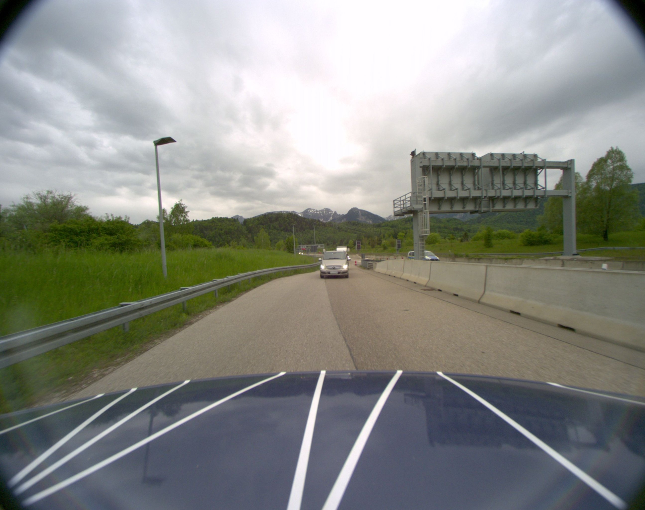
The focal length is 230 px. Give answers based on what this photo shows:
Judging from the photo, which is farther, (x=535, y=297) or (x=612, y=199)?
(x=612, y=199)

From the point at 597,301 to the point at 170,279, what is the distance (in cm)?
1294

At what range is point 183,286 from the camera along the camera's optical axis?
9287mm

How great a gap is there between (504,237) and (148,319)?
84.1m

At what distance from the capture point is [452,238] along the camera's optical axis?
69.5 m

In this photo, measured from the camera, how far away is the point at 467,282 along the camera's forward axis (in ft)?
24.7

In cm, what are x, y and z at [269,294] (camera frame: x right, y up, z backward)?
(-231, -159, -966)

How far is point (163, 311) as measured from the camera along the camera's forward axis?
505cm

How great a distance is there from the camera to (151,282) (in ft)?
27.2

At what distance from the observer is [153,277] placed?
332 inches

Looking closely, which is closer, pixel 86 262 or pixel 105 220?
pixel 86 262

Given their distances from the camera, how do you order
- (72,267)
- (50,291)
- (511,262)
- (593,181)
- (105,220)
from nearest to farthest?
1. (50,291)
2. (72,267)
3. (105,220)
4. (511,262)
5. (593,181)

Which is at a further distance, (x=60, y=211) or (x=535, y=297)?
(x=60, y=211)

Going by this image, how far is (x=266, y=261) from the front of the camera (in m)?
21.8

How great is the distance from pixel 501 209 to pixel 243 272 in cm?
2206

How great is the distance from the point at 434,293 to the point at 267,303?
21.7ft

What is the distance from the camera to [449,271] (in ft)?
28.4

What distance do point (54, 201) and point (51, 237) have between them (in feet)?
11.5

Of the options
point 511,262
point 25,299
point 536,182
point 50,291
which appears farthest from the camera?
point 511,262

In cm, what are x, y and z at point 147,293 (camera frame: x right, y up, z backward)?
(-589, -120, -755)

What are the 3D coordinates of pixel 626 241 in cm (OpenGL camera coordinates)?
(4651, 243, -3483)

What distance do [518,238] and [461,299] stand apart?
223 ft

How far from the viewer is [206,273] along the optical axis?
13.1 meters
